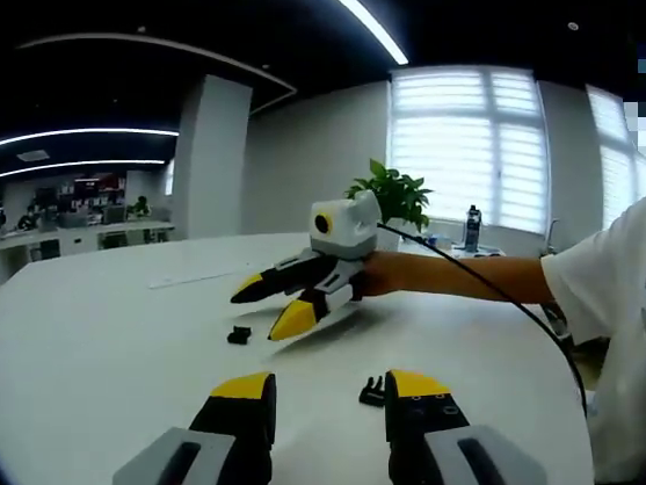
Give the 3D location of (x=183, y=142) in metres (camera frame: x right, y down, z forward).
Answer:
(-1.668, -1.245, 2.464)

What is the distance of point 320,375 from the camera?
0.182 m

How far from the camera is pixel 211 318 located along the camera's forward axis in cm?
26.6

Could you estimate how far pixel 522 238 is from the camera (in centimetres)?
174.5

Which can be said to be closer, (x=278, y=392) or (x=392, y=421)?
(x=392, y=421)

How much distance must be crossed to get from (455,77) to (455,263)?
2.755 meters

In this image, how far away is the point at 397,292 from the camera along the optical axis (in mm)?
404

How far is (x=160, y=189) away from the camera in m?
4.474

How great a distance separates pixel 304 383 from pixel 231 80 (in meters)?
3.347

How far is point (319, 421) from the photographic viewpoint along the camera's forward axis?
0.129 metres

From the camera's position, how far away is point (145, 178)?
431.9 centimetres

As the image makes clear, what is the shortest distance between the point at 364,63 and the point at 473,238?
2.394 m

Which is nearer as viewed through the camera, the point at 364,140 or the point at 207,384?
the point at 207,384

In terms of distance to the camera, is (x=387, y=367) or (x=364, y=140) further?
(x=364, y=140)

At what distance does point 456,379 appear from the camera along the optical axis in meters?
0.167

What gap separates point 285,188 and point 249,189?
0.809m

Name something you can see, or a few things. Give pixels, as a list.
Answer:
- white table (80, 340)

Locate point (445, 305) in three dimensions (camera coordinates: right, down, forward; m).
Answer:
(0.196, 0.097, 0.348)
